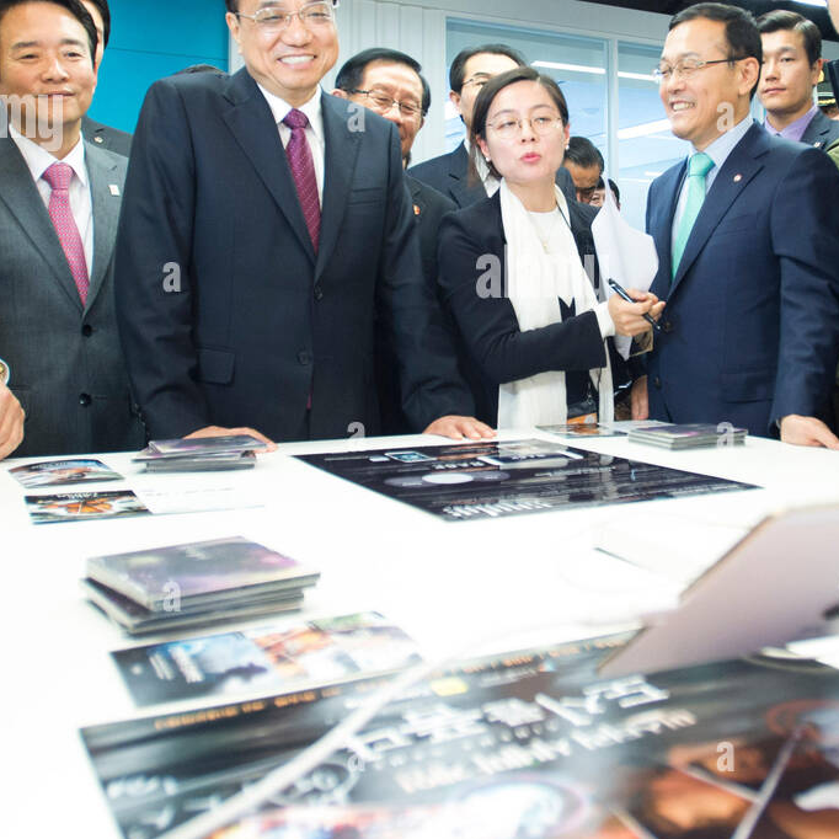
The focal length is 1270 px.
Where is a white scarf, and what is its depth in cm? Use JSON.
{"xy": [543, 310], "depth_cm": 229.9}
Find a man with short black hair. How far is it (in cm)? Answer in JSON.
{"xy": [274, 236], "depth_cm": 203.6}
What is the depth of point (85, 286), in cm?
218.2
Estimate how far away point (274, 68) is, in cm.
210.6
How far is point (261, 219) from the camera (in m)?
2.033
